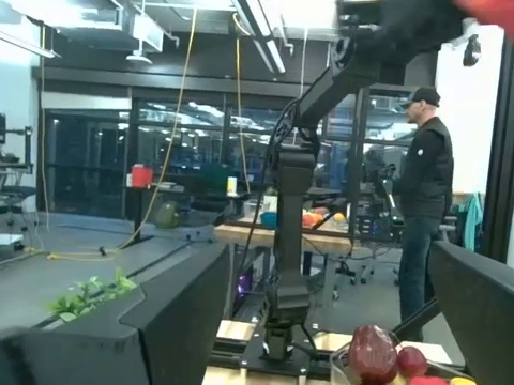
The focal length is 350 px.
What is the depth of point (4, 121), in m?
3.714
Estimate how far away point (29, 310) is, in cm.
255.4
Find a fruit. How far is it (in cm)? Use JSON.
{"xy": [373, 365], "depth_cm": 50.4}
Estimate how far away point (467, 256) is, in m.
0.092
